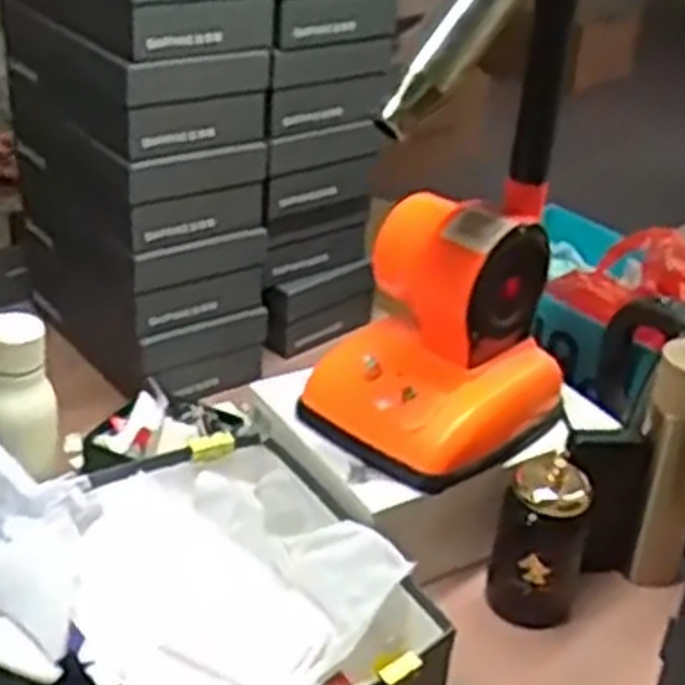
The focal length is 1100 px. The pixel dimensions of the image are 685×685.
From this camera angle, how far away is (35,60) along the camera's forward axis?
3.891ft

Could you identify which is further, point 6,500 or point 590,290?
point 590,290

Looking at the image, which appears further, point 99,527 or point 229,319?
point 229,319

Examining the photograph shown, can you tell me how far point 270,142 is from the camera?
116.2 cm

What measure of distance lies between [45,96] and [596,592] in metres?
0.766

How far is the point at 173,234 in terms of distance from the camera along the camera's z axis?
1.137m

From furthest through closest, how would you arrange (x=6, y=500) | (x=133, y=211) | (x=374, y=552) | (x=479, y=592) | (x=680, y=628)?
(x=133, y=211)
(x=479, y=592)
(x=374, y=552)
(x=6, y=500)
(x=680, y=628)

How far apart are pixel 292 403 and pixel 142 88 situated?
327 mm

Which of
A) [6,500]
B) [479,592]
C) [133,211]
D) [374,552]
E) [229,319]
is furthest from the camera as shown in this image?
[229,319]

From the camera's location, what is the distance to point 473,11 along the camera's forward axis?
0.801 m

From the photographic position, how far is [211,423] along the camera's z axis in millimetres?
1133

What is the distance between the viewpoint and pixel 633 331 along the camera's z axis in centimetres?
110.5

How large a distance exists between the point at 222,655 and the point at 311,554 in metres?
0.107

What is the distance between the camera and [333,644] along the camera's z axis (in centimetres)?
89.1

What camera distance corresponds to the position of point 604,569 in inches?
41.19

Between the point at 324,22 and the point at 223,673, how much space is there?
642mm

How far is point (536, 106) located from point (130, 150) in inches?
15.44

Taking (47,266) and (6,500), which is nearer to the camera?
(6,500)

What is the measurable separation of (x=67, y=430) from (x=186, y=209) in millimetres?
300

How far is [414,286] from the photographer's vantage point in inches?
39.40

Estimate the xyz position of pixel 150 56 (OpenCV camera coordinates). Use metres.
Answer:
(-0.179, -0.266, 1.034)

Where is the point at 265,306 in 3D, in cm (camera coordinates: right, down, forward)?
(-8.6, -4.0, 124.3)

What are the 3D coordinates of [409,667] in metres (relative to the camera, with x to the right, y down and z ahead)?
(0.049, 0.237, 0.806)
